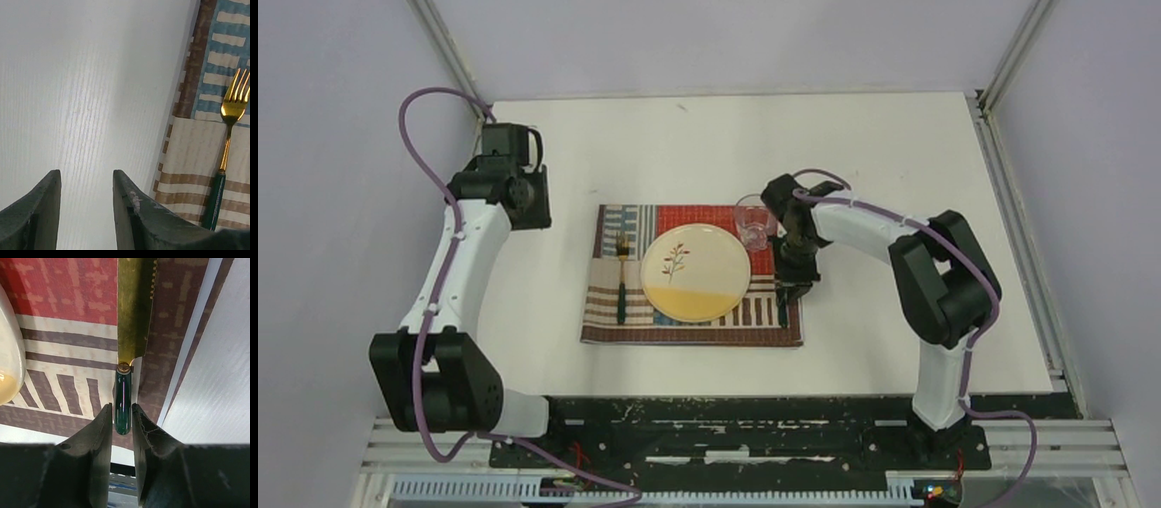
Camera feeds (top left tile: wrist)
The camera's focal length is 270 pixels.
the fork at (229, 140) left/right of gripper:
Right.
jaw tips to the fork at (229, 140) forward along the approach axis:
4.0 in.
